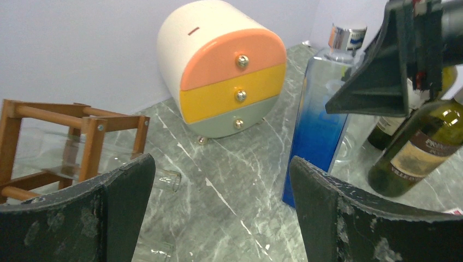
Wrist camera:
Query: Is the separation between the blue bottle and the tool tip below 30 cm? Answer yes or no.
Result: Yes.
